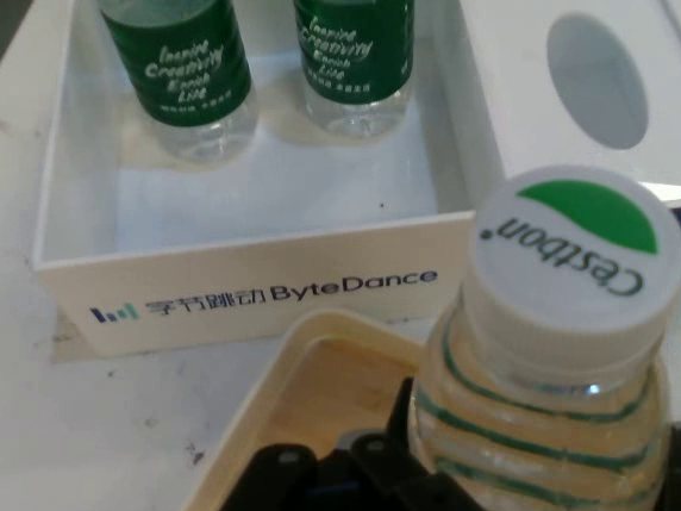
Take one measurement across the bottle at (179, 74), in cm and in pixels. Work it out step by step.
Physical size ≈ 5.6 cm
Endpoints: (134, 86), (246, 57)
Apparent size = √((246 − 134)² + (86 − 57)²) = 116 px
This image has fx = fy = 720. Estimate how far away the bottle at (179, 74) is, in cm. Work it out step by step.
Depth = focal length × physical size / apparent size = 720 × 5.6 / 116 = 34.8 cm
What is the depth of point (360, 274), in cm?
31.1
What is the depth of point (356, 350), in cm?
33.8
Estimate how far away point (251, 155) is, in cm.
40.5
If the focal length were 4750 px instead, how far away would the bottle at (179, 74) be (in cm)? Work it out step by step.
Depth = focal length × physical size / apparent size = 4750 × 5.6 / 116 = 229.3 cm
